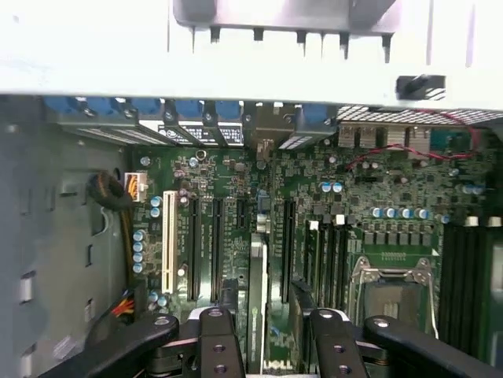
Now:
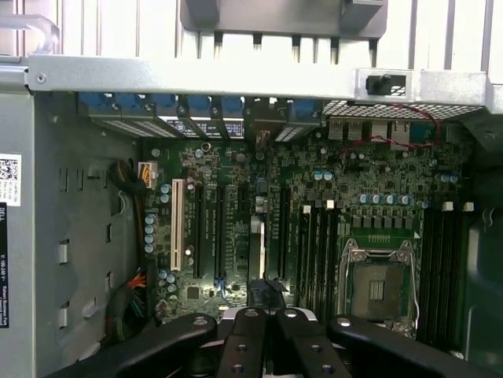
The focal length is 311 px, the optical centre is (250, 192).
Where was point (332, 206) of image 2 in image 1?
[342, 222]
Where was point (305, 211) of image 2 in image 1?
[312, 227]
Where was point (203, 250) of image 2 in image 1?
[198, 270]
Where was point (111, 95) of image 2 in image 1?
[85, 99]
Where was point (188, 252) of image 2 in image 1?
[181, 272]
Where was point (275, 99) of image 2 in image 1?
[281, 104]
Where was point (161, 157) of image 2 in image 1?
[151, 167]
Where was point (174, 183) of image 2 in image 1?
[165, 196]
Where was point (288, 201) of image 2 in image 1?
[293, 216]
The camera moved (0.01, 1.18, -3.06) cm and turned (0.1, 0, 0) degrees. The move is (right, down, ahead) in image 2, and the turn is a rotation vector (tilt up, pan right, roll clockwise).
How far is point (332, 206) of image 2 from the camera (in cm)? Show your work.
In image 1: (342, 222)
Lens distortion: small
With the camera's turn undone = (342, 222) rotated by (-0.1, 0, 0) degrees = (342, 223)
Shift in y = 223 − 206 = 17 px
Pixels from centre = 223 − 192 = 31 px
Depth = (focal length × move down − pixels from centre × move ahead) / shift = (311 × 1.18 − 31 × (-3.06)) / 17 = (366.98 − (-94.86)) / 17 = 461.84 / 17 = 27.2 cm
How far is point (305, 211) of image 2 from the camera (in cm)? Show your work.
In image 1: (312, 227)
Lens distortion: small
With the camera's turn undone = (312, 227) rotated by (-0.1, 0, 0) degrees = (312, 228)
Shift in y = 228 − 211 = 17 px
Pixels from centre = 228 − 192 = 36 px
Depth = (focal length × move down − pixels from centre × move ahead) / shift = (311 × 1.18 − 36 × (-3.06)) / 17 = (366.98 − (-110.16)) / 17 = 477.14 / 17 = 28.1 cm
